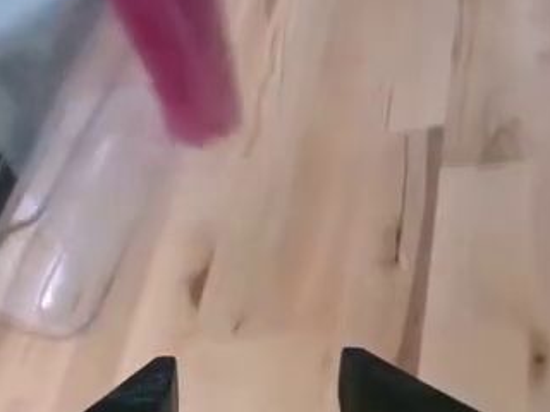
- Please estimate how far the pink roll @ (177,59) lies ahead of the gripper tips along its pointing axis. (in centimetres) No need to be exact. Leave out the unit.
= 18
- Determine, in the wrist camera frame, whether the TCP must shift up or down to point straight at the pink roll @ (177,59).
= up
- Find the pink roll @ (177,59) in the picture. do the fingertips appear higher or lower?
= lower
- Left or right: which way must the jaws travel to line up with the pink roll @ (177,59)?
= left
